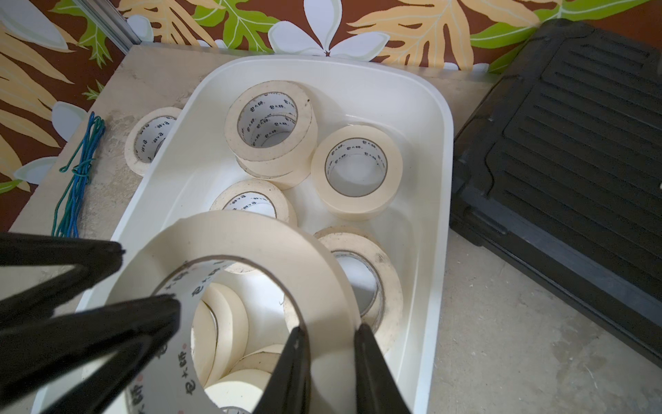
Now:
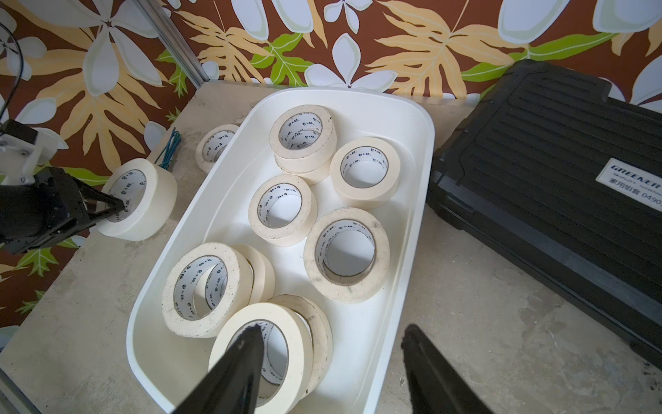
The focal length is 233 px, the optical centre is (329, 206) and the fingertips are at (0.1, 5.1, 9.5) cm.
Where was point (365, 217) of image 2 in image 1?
[365, 246]
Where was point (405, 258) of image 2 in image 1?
[429, 307]
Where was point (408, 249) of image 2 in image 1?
[431, 294]
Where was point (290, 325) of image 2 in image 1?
out of view
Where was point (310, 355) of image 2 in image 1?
out of view
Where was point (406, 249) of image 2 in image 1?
[426, 291]
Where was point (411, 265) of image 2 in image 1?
[437, 316]
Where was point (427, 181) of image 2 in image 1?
[449, 195]
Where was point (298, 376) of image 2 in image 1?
out of view
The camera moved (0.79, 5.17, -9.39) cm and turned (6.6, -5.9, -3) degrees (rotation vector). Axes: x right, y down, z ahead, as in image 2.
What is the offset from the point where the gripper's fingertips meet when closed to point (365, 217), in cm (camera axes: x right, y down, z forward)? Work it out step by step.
Same point in image 1: (365, 246)
Lens distortion: small
With the camera's turn undone = (365, 246) rotated by (-6.6, 5.9, 3) degrees = (388, 278)
Disparity in y = 278 - 217 = 61 px
Pixels from centre = 278 - 206 = 72 px
Depth = (focal length * move down - pixels from centre * move ahead) / disparity = (233 * 5.17 - 72 * (-9.39)) / 61 = (1204.61 - (-676.08)) / 61 = 1880.69 / 61 = 30.8 cm
Right of the camera ≈ 4.8 cm
Down from the camera ≈ 1.3 cm
Offset = (right, down, depth) - fingertips = (4.8, 1.3, 30.8) - (0.1, 5.1, 9.5) = (4.7, -3.8, 21.3) cm
Would the fingertips close on that exact spot? no
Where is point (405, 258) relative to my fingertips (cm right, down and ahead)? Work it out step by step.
Same point in image 1: (429, 307)
Lens distortion: small
With the camera's turn undone = (429, 307) rotated by (-6.6, 5.9, 3) degrees = (459, 354)
Disparity in y = 354 - 258 = 96 px
Pixels from centre = 354 - 206 = 148 px
Depth = (focal length * move down - pixels from centre * move ahead) / disparity = (233 * 5.17 - 148 * (-9.39)) / 96 = (1204.61 - (-1389.72)) / 96 = 2594.33 / 96 = 27.0 cm
Right of the camera ≈ 8.9 cm
Down from the camera ≈ 5.7 cm
Offset = (right, down, depth) - fingertips = (8.9, 5.7, 27.0) - (0.1, 5.1, 9.5) = (8.8, 0.6, 17.5) cm
Would the fingertips close on that exact spot? no
